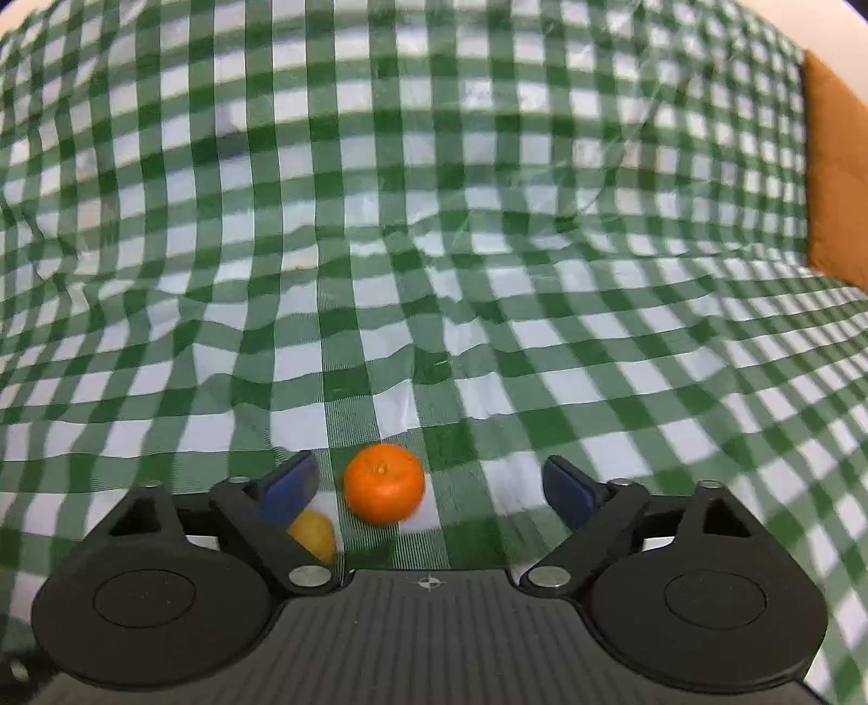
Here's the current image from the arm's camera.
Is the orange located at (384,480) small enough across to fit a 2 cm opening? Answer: Nope
